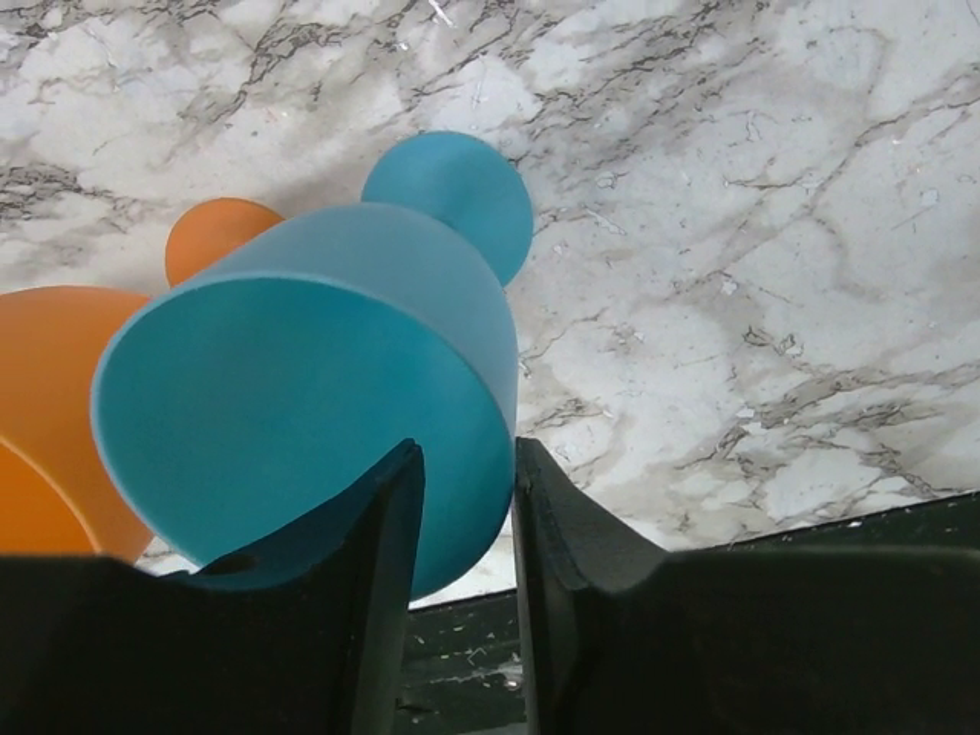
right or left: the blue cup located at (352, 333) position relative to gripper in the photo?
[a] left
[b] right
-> [a] left
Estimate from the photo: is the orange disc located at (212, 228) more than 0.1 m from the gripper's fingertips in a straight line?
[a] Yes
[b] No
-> [a] Yes
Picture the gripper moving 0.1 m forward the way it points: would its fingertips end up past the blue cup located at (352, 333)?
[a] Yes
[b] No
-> [a] Yes
